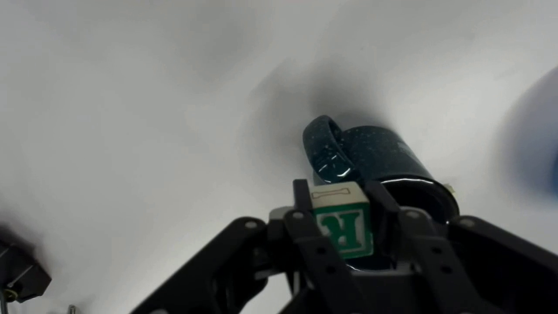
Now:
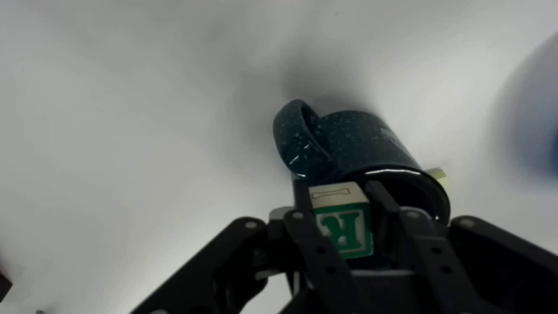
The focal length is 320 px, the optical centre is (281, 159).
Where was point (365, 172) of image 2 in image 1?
[385, 181]
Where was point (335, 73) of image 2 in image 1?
[357, 94]
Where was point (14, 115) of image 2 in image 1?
[74, 123]
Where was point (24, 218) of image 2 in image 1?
[69, 215]
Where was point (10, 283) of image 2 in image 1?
[50, 279]
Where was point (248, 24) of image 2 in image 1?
[284, 51]
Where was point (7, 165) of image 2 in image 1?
[62, 167]
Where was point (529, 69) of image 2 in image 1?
[531, 95]
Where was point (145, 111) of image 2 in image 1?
[188, 123]
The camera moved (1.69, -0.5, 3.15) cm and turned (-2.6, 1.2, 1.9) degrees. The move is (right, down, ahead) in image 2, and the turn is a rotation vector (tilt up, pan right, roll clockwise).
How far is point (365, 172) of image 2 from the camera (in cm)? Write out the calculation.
In image 1: (385, 181)
Lens distortion: small
With the camera's turn undone = (385, 181) rotated by (2.6, -1.2, -1.9) degrees = (378, 163)
Shift in x = 378 - 365 = 13 px
Pixels from centre = 378 - 281 = 97 px
Depth = (focal length * move right - pixels from centre * move ahead) / shift = (320 * 1.69 - 97 * 3.15) / 13 = (540.8 - 305.55) / 13 = 235.25 / 13 = 18.1 cm
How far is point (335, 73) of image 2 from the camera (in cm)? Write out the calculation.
In image 1: (357, 94)
Lens distortion: small
With the camera's turn undone = (357, 94) rotated by (2.6, -1.2, -1.9) degrees = (348, 77)
Shift in x = 348 - 335 = 13 px
Pixels from centre = 348 - 281 = 67 px
Depth = (focal length * move right - pixels from centre * move ahead) / shift = (320 * 1.69 - 67 * 3.15) / 13 = (540.8 - 211.05) / 13 = 329.75 / 13 = 25.4 cm
